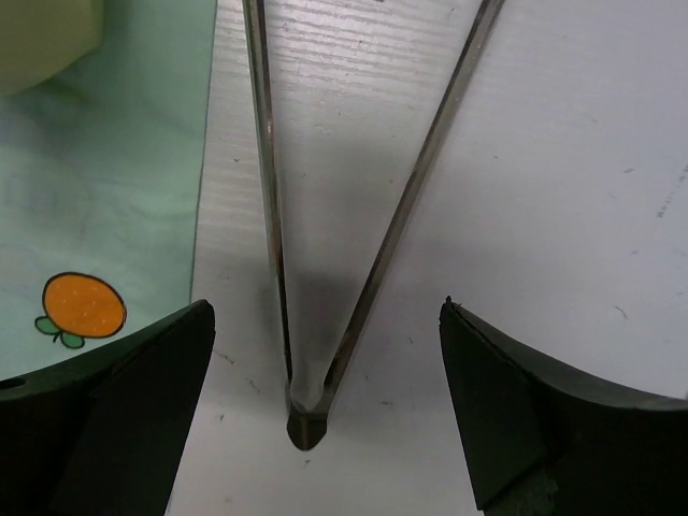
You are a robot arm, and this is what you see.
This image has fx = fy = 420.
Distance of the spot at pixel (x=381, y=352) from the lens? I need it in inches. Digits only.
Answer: 7.8
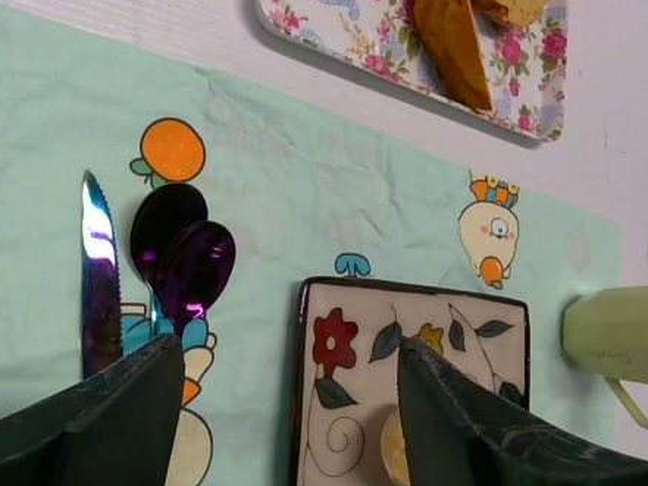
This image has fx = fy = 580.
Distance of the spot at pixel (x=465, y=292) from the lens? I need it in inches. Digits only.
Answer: 16.0
